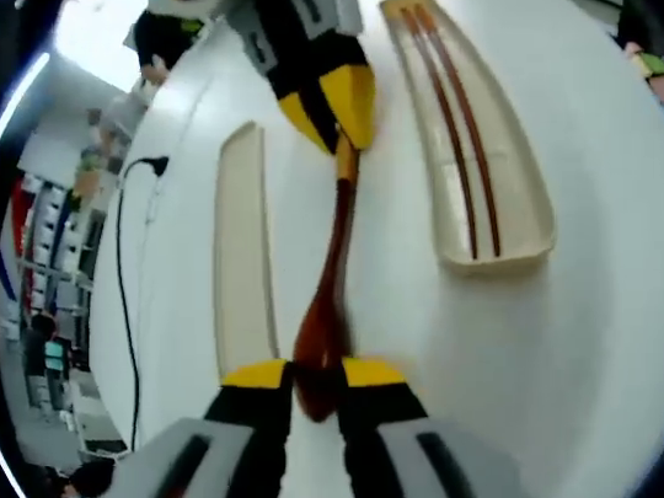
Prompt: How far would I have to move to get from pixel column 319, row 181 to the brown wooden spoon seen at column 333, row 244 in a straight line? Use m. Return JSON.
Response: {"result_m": 0.048}

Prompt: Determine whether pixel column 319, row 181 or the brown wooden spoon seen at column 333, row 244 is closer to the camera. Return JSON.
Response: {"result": "brown wooden spoon seen at column 333, row 244"}

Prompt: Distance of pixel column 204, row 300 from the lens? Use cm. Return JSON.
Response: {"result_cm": 18.9}

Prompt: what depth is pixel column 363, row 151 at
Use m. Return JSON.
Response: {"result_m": 0.145}

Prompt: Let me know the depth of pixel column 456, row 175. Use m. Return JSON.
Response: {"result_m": 0.112}

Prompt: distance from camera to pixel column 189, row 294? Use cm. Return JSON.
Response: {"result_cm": 20.3}

